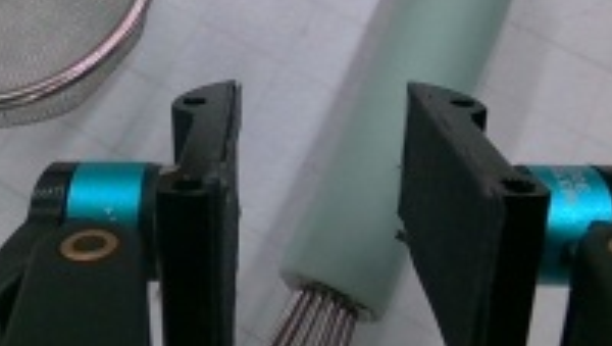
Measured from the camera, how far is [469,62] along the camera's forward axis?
0.156 m

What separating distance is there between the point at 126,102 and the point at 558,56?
0.357 ft

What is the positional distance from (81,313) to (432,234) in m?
0.048

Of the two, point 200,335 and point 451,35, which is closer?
point 200,335

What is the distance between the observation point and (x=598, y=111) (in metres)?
0.167

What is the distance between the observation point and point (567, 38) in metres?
0.172

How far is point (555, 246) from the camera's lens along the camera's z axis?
0.079 m

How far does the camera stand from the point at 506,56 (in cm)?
17.0

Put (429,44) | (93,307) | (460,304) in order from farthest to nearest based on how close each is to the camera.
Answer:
(429,44) → (460,304) → (93,307)

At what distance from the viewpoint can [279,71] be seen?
0.163 m

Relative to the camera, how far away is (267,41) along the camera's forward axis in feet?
0.542

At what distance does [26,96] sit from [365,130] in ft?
0.228

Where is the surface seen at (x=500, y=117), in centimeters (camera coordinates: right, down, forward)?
(4.7, -1.4, 16.5)

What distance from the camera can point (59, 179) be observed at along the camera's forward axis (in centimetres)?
8.3

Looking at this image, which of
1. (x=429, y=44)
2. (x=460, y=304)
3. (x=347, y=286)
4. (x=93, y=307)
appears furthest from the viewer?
(x=429, y=44)

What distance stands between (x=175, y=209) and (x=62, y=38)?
10.4cm

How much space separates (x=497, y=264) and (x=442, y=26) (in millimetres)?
93

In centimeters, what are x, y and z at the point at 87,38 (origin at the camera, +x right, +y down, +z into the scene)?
(-5.4, -3.3, 15.8)

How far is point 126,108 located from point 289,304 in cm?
6.0

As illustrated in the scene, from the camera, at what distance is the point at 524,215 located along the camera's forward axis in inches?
2.87

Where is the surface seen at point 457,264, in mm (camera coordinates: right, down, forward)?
(18, 11, 83)

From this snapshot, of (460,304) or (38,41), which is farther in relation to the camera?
(38,41)

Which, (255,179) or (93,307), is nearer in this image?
(93,307)
